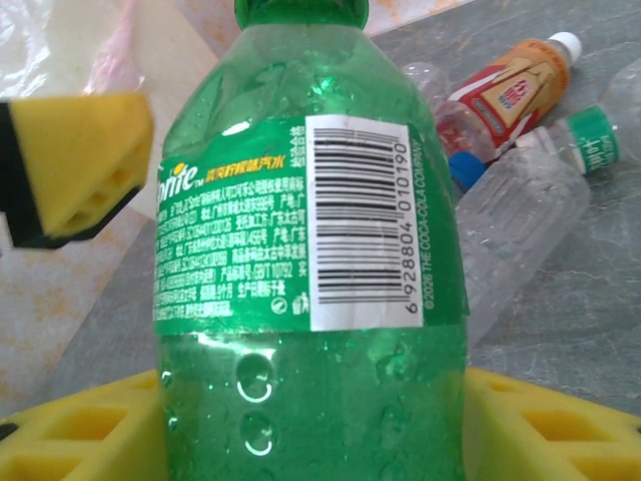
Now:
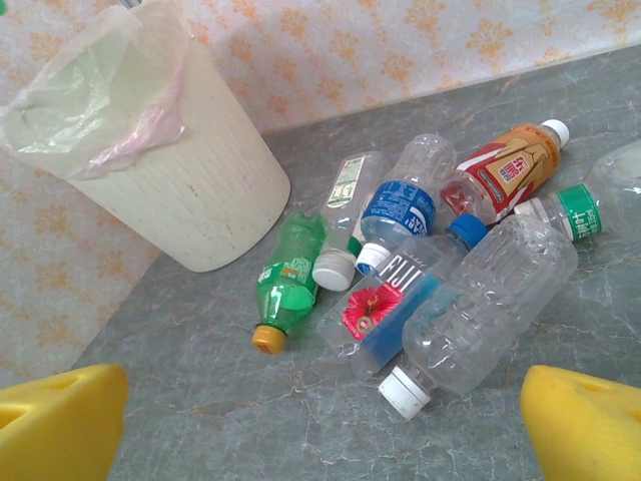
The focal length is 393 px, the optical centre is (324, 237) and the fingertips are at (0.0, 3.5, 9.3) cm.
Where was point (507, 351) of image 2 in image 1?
[510, 303]
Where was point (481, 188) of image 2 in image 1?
[477, 121]
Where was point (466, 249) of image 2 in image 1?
[461, 191]
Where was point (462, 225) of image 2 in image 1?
[457, 165]
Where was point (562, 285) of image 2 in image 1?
[571, 226]
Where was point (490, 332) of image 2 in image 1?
[489, 284]
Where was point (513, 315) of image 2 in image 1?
[515, 263]
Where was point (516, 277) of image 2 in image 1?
[518, 220]
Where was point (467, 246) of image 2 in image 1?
[462, 188]
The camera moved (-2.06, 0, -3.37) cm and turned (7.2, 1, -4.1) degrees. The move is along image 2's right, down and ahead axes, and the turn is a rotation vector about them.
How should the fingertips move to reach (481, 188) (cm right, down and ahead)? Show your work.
In image 1: (477, 121)
Lens distortion: small
With the camera's turn undone = (477, 121) rotated by (-7.2, -1, 4.1) degrees = (471, 184)
Parallax in x = 471 - 481 = -10 px
Pixels from centre = 471 - 324 = 147 px
Depth = (focal length * move right - pixels from centre * move ahead) / parallax = (393 * (-2.06) - 147 * (-3.37)) / (-10) = (-809.58 - (-495.39)) / (-10) = -314.19 / (-10) = 31.4 cm
Right of the camera = (x - centre x) * depth / focal length = (481 - 324) * 31.4 / 393 = 12.5 cm
Down from the camera = (y - centre y) * depth / focal length = (188 - 237) * 31.4 / 393 = -3.9 cm
From the fingertips = (right, down, depth) - fingertips = (12.5, -3.9, 31.4) - (0.0, 3.5, 9.3) = (12.5, -7.4, 22.1) cm
Between the fingers? no
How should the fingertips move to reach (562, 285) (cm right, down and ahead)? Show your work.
In image 1: (571, 226)
Lens distortion: small
With the camera's turn undone = (571, 226) rotated by (-7.2, -1, 4.1) degrees = (562, 293)
Parallax in y = 293 - 285 = 8 px, too small to triangulate
Estimated depth: about 26.7 cm
Right of the camera = (x - centre x) * depth / focal length = (562 - 324) * 26.7 / 393 = 16.2 cm
Down from the camera = (y - centre y) * depth / focal length = (285 - 237) * 26.7 / 393 = 3.3 cm
From the fingertips = (right, down, depth) - fingertips = (16.2, 3.3, 26.7) - (0.0, 3.5, 9.3) = (16.2, -0.2, 17.4) cm
Between the fingers? no
